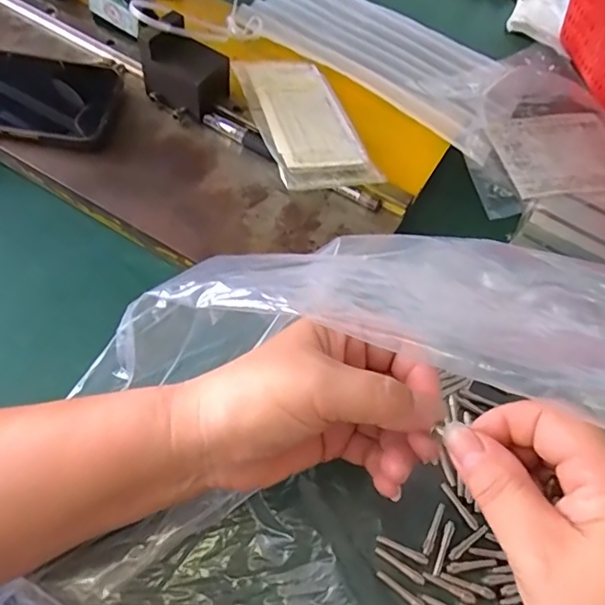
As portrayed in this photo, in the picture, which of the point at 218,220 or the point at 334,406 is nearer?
the point at 334,406

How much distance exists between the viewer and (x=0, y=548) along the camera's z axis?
227 mm

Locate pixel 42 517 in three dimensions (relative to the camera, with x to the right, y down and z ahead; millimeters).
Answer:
(-112, 93, 223)

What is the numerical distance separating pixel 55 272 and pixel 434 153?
29.7 centimetres

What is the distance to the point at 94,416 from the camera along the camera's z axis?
22.9 cm

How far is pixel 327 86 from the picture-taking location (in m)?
0.430

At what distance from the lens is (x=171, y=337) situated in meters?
0.285

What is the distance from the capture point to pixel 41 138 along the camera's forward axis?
36.5 cm

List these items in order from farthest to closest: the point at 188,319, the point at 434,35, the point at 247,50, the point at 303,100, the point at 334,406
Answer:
the point at 434,35 > the point at 247,50 > the point at 303,100 > the point at 188,319 > the point at 334,406

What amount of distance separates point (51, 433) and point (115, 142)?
23.9 cm

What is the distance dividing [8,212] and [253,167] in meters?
0.176

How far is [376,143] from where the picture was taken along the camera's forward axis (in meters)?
0.417

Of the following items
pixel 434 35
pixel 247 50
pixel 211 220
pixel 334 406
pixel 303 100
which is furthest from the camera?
pixel 434 35

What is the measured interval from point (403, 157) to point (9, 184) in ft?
0.972

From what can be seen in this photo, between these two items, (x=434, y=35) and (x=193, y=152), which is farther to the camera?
(x=434, y=35)

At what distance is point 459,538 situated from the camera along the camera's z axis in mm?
285

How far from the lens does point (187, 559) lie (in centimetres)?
26.9

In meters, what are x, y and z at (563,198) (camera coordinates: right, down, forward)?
(0.198, -0.078, 0.394)

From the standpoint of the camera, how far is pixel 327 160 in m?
0.372

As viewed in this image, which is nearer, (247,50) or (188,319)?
(188,319)

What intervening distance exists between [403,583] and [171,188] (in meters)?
0.288

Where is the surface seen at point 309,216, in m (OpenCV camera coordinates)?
(0.005, -0.061, 0.370)

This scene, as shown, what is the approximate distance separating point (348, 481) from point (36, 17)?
0.437 metres
